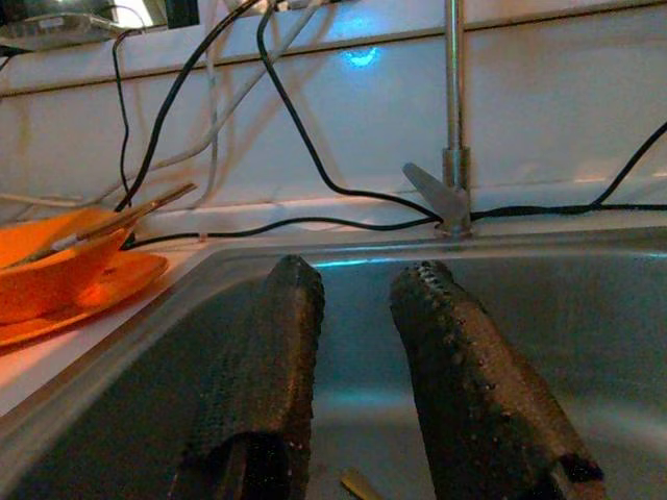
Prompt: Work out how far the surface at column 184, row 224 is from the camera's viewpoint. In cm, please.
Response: Estimated at 52.8 cm.

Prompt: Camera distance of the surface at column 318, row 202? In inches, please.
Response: It's roughly 19.5 in from the lens.

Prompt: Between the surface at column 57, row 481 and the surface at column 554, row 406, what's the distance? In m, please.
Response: About 0.249 m apart.

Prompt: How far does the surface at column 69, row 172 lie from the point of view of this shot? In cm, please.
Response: Close to 53.7 cm.

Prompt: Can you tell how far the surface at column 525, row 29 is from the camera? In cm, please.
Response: It's 40.1 cm away.

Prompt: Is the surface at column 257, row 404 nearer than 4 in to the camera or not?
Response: yes

